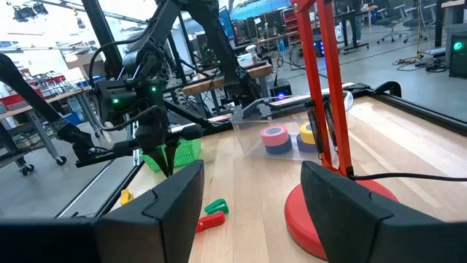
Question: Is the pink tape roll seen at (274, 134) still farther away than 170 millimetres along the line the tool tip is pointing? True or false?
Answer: True

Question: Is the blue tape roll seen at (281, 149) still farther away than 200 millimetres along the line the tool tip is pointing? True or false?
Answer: True

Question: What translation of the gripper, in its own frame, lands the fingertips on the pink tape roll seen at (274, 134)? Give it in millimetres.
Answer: Move the gripper 74 millimetres to the right, 121 millimetres down and 351 millimetres forward.

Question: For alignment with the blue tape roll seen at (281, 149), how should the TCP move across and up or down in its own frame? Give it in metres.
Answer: Aligning the claw with the blue tape roll seen at (281, 149) in gripper coordinates takes 0.091 metres to the right and 0.157 metres down.

